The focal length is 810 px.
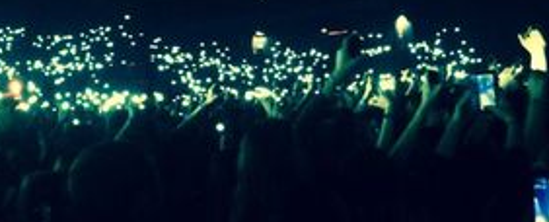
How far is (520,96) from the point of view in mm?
5322

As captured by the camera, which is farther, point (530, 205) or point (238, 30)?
point (238, 30)

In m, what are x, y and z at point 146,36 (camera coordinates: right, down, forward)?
(-3.09, -1.81, 19.45)

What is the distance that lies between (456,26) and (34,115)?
1113 centimetres

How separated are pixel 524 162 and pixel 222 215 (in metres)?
1.25

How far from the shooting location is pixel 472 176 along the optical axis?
3478 mm

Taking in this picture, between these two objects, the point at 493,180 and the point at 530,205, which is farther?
the point at 493,180

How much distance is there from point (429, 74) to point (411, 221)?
212 centimetres

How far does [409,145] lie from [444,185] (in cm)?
56

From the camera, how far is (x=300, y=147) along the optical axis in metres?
3.71

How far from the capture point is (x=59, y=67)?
18.4 m

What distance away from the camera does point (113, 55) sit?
754 inches

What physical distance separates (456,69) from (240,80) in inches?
203

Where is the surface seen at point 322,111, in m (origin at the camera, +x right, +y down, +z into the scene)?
(0.24, 0.00, 4.41)

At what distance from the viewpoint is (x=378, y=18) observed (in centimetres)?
1688

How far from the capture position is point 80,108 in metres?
9.30

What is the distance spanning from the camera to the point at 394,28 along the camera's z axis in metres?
16.5

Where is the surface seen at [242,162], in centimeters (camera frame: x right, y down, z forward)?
(-13, 20, 316)

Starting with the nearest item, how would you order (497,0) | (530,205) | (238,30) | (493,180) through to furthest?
1. (530,205)
2. (493,180)
3. (497,0)
4. (238,30)

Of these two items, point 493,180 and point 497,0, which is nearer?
point 493,180

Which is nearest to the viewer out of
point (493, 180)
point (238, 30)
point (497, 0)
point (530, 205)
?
point (530, 205)

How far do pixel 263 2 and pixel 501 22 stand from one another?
529cm

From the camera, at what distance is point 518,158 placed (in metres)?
3.50
